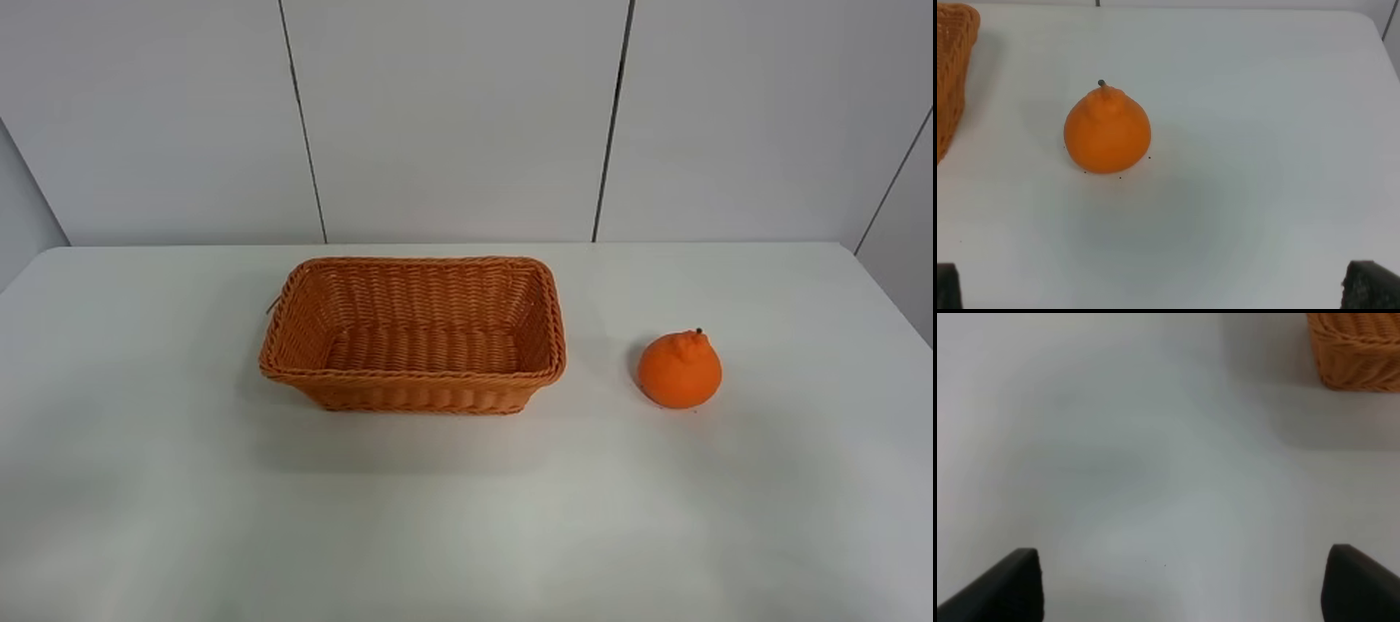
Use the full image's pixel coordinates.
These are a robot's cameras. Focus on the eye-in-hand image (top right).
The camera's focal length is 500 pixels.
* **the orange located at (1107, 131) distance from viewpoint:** 454 millimeters
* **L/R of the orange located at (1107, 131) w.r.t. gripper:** left
